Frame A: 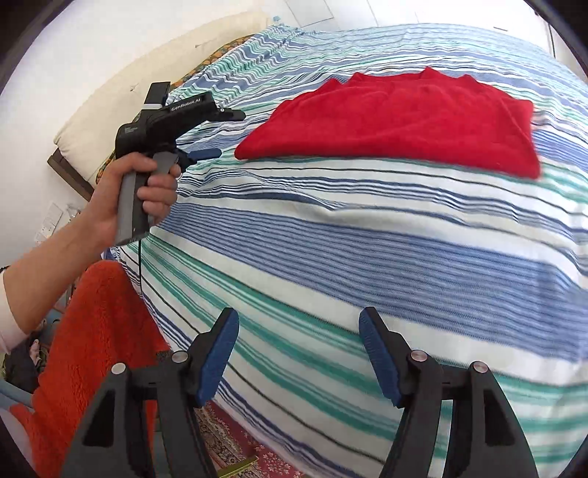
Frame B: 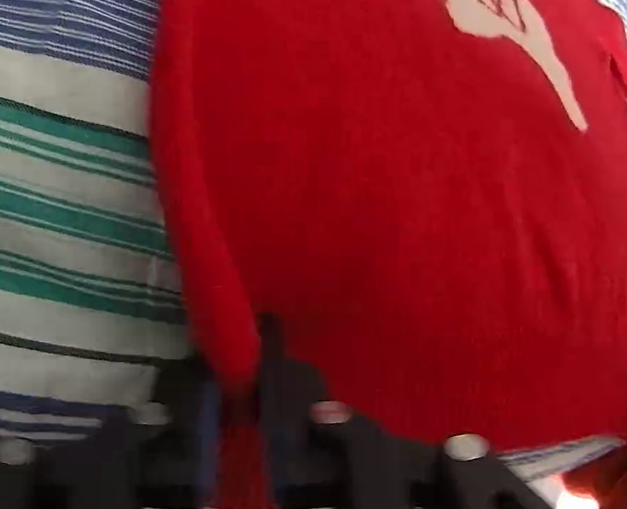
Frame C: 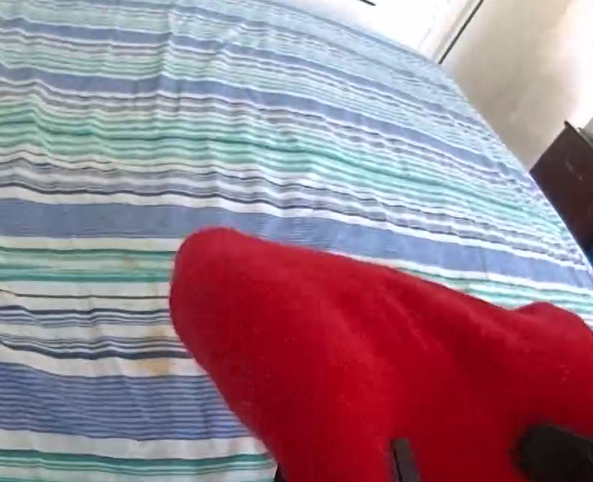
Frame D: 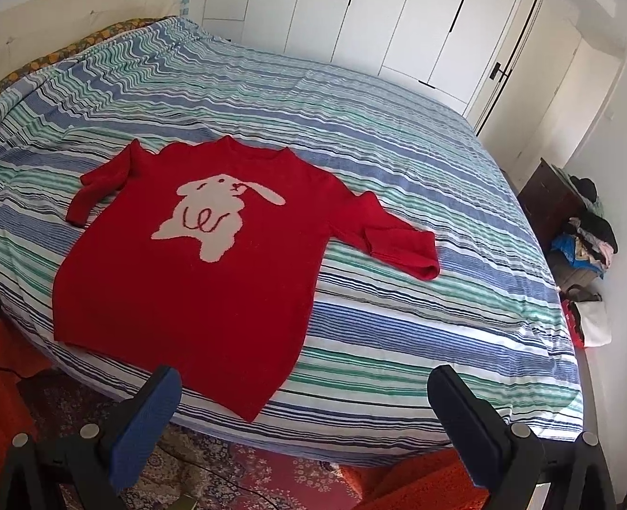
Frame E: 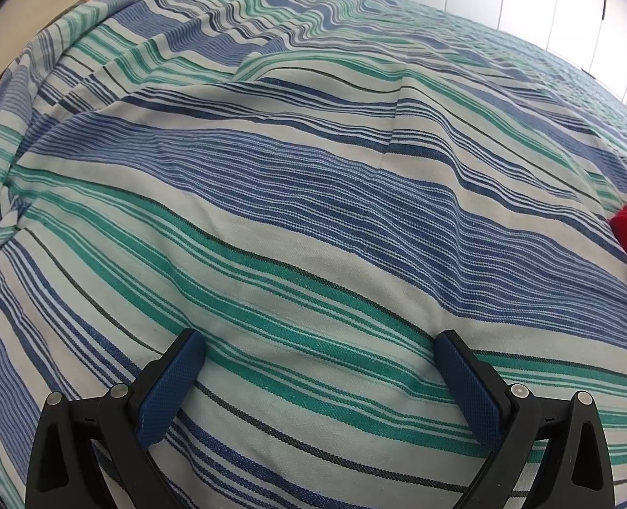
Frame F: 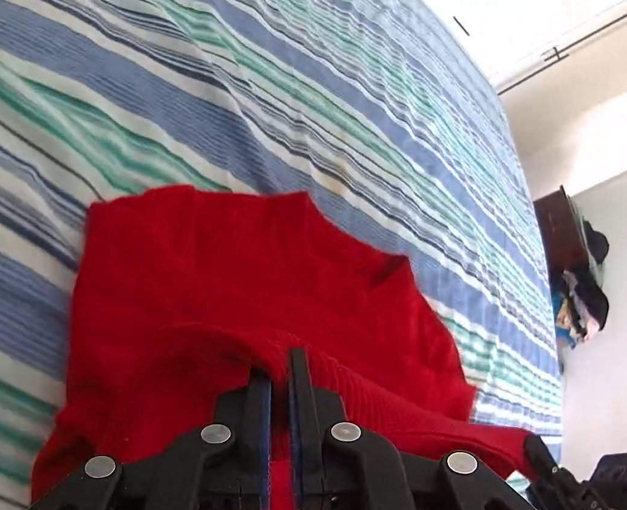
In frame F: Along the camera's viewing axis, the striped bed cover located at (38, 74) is 18.9 centimetres out.
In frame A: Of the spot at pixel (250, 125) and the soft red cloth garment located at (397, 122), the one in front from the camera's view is the soft red cloth garment located at (397, 122).
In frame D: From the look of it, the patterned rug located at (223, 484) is 51.4 centimetres from the camera.
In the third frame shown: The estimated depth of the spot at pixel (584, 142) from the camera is 161.6 centimetres.
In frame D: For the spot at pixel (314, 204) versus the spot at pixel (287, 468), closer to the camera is the spot at pixel (314, 204).
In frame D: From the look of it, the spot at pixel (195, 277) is 33.3 centimetres from the camera.
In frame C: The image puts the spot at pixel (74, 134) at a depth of 50.6 centimetres.
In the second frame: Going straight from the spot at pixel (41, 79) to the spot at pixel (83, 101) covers 1.3 centimetres.
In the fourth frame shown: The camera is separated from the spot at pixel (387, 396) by 28.8 centimetres.
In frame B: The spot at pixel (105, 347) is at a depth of 9.2 centimetres.
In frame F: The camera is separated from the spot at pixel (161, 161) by 24.7 centimetres.
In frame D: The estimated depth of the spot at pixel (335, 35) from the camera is 179.6 centimetres.
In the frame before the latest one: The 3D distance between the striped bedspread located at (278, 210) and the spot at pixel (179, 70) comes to 22.0 centimetres.
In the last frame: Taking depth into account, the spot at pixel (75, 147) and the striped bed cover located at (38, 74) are 7.2 centimetres apart.
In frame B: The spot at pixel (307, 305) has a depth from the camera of 11.3 centimetres.
